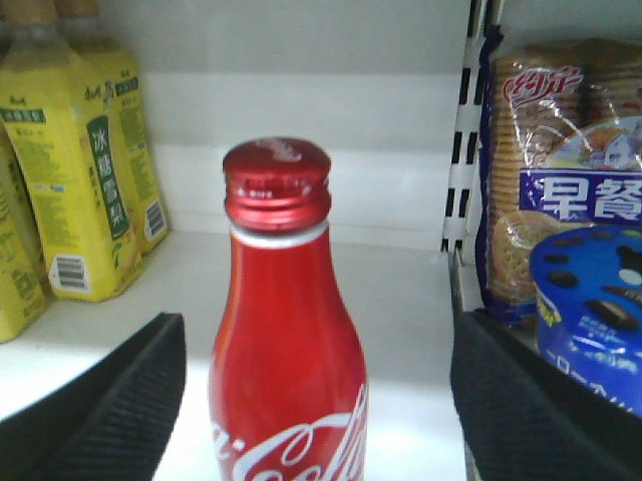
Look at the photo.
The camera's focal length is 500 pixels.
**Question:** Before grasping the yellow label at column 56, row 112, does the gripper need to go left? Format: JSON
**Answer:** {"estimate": true}

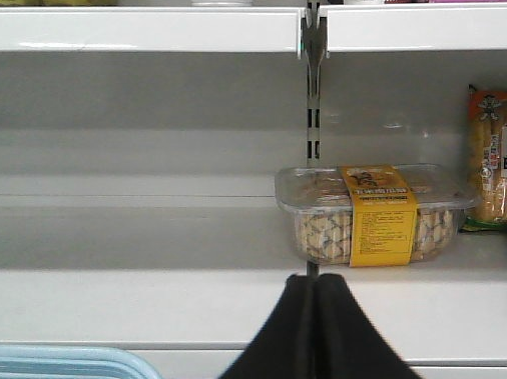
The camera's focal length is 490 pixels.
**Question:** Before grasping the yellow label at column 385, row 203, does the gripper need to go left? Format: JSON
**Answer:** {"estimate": false}

